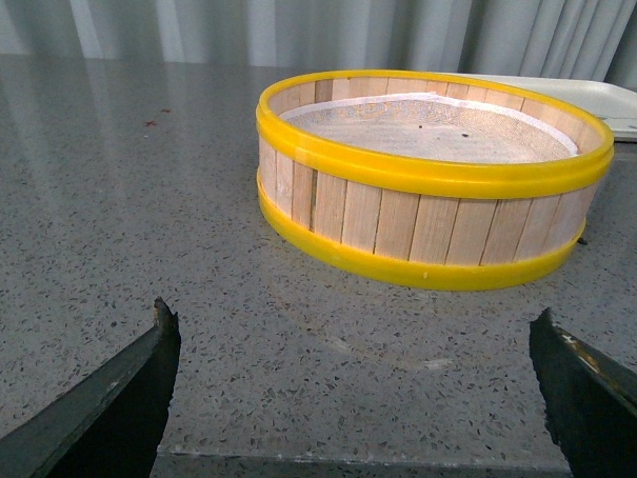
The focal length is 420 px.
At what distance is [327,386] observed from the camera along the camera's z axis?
0.161 m

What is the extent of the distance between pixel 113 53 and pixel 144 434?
78.7 cm

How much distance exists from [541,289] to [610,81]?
28.76 inches

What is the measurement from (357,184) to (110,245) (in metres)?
0.144

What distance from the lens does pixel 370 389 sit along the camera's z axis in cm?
16.1

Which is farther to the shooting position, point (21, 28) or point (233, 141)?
point (21, 28)

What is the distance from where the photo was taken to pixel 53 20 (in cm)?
69.5

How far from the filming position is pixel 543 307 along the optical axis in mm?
209

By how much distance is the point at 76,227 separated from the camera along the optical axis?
24.9 cm

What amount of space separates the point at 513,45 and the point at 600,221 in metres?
0.524

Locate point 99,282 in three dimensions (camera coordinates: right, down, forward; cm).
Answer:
(-10.9, 2.2, 20.7)

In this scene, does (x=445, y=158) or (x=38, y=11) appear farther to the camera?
(x=38, y=11)

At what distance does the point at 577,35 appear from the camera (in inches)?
27.04

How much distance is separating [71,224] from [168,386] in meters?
0.203

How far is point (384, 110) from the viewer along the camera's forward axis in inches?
14.62

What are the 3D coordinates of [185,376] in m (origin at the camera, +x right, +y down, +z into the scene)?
(-0.051, 0.053, 0.161)

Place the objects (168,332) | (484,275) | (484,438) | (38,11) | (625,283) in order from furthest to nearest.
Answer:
(38,11)
(625,283)
(484,275)
(484,438)
(168,332)

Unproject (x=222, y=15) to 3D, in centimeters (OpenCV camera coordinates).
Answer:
(-16.0, -37.4, 70.1)

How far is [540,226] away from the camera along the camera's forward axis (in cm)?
20.6

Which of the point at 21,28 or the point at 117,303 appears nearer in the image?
the point at 117,303

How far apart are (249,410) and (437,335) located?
0.089m

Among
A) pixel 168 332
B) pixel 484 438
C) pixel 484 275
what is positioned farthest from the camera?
pixel 484 275

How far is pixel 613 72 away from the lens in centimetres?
74.0
